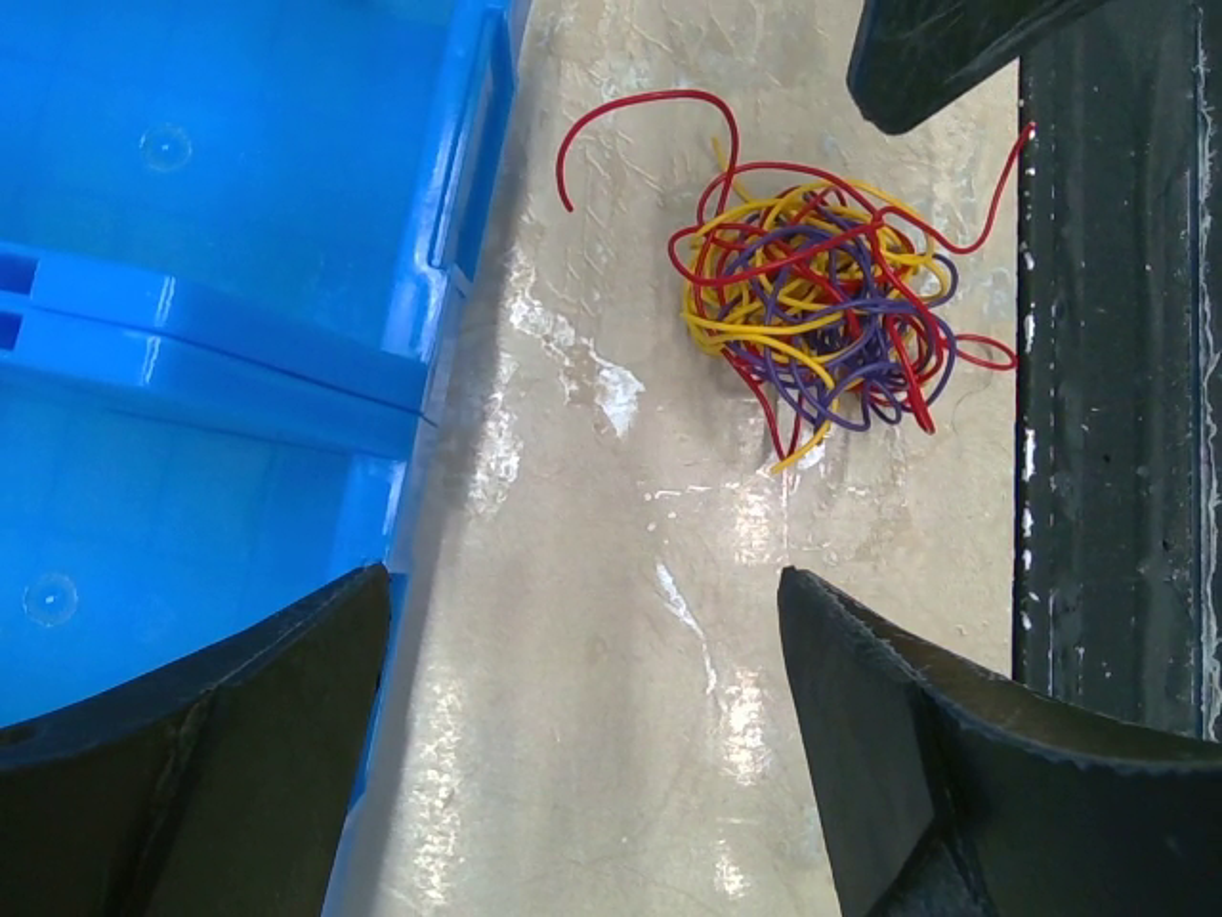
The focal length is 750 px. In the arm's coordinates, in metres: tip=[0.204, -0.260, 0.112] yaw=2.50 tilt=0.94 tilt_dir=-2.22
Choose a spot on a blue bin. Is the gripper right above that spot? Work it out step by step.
Blue bin: pixel (249, 182)
Where the gripper would land: (591, 568)
Offset right in the image ≈ -0.116 m
Offset up in the image ≈ 0.128 m
Image right, in the arm's axes = (cos(yaw), sin(yaw)) = (cos(2.50), sin(2.50)) = (-0.801, 0.598)
Image up, in the arm's axes = (-sin(yaw), cos(yaw)) = (-0.598, -0.801)
Move = offset right · image right + offset up · image up = -0.116 · (-0.801, 0.598) + 0.128 · (-0.598, -0.801) = (0.016, -0.172) m
New position = tip + move = (0.204, -0.260) + (0.016, -0.172) = (0.220, -0.432) m
Length of the move = √(0.016² + (-0.172)²) = 0.173 m
Lined up (within 0.02 m)? 0.173 ≥ 0.02, so no
